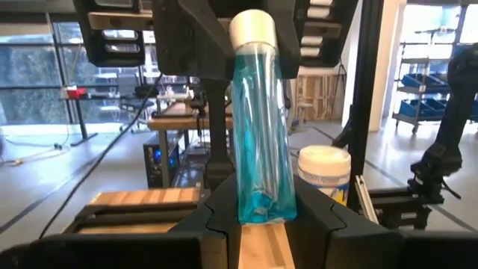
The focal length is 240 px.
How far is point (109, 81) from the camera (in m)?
4.524
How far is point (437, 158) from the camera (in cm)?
64.0
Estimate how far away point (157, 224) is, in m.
0.630
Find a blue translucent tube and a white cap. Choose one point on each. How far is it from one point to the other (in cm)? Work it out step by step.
Blue translucent tube: pixel (266, 193), depth ~ 7.7 cm
White cap: pixel (251, 25), depth ~ 9.9 cm
Offset in the image plane ~ 6.4 cm
Depth offset = 9.9 - 7.7 = 2.2 cm
Straight-line distance = sqrt(offset in the image plane**2 + depth offset**2) = sqrt(6.4**2 + 2.2**2) = 6.8 cm
